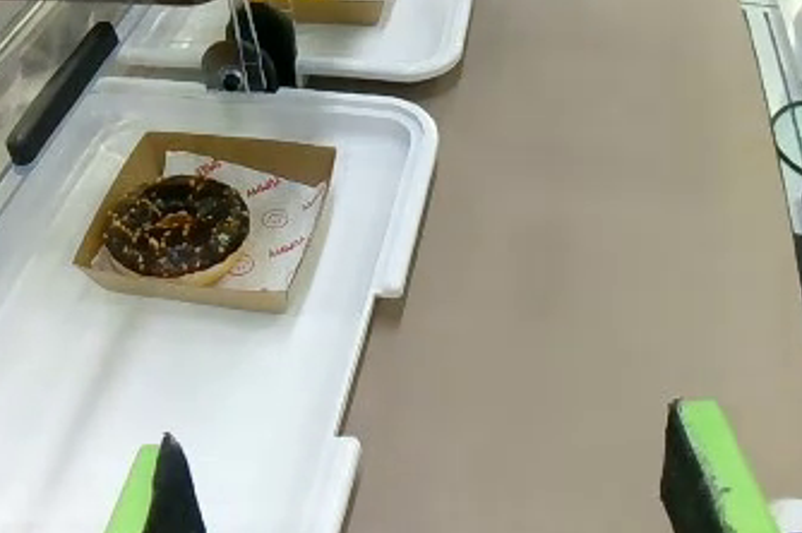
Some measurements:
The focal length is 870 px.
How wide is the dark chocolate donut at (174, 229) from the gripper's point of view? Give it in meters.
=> About 0.088 metres
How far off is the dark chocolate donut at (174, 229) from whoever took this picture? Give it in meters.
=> About 0.537 metres
